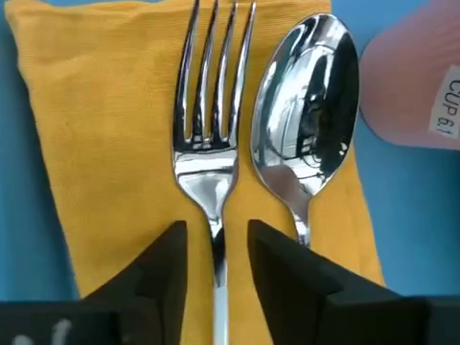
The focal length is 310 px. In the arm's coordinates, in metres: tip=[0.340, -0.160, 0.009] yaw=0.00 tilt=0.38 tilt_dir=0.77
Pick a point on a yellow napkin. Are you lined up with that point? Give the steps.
Yellow napkin: pixel (99, 144)
Going straight down, the gripper lands at: (214, 229)
Error right in the picture ≈ -0.038 m
Error up in the picture ≈ 0.030 m
Picture right, in the arm's axes = (cos(yaw), sin(yaw)) = (cos(0.00), sin(0.00)) = (1.000, 0.000)
Picture up, in the arm's axes = (-sin(yaw), cos(yaw)) = (0.000, 1.000)
Move = error right × picture right + error up × picture up = -0.038 × (1.000, 0.000) + 0.030 × (0.000, 1.000) = (-0.038, 0.030) m
Target = tip + move = (0.340, -0.160) + (-0.038, 0.030) = (0.302, -0.130) m
Length of the move = √((-0.038)² + 0.030²) = 0.048 m
Lined up (within 0.02 m)? 0.048 ≥ 0.02, so no
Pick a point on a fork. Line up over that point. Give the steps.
Fork: pixel (206, 163)
Going straight down, the gripper lands at: (214, 229)
Error right in the picture ≈ -0.002 m
Error up in the picture ≈ 0.024 m
Picture right, in the arm's axes = (cos(yaw), sin(yaw)) = (cos(0.00), sin(0.00)) = (1.000, 0.000)
Picture up, in the arm's axes = (-sin(yaw), cos(yaw)) = (0.000, 1.000)
Move = error right × picture right + error up × picture up = -0.002 × (1.000, 0.000) + 0.024 × (0.000, 1.000) = (-0.002, 0.024) m
Target = tip + move = (0.340, -0.160) + (-0.002, 0.024) = (0.338, -0.136) m
Length of the move = √((-0.002)² + 0.024²) = 0.024 m
Lined up before the move (within 0.02 m)? 0.024 ≥ 0.02, so no
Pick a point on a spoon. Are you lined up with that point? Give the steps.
Spoon: pixel (304, 126)
Going straight down, the gripper lands at: (214, 229)
Error right in the picture ≈ 0.037 m
Error up in the picture ≈ 0.037 m
Picture right, in the arm's axes = (cos(yaw), sin(yaw)) = (cos(0.00), sin(0.00)) = (1.000, 0.000)
Picture up, in the arm's axes = (-sin(yaw), cos(yaw)) = (0.000, 1.000)
Move = error right × picture right + error up × picture up = 0.037 × (1.000, 0.000) + 0.037 × (0.000, 1.000) = (0.037, 0.037) m
Target = tip + move = (0.340, -0.160) + (0.037, 0.037) = (0.377, -0.123) m
Length of the move = √(0.037² + 0.037²) = 0.052 m
Lined up (within 0.02 m)? 0.052 ≥ 0.02, so no
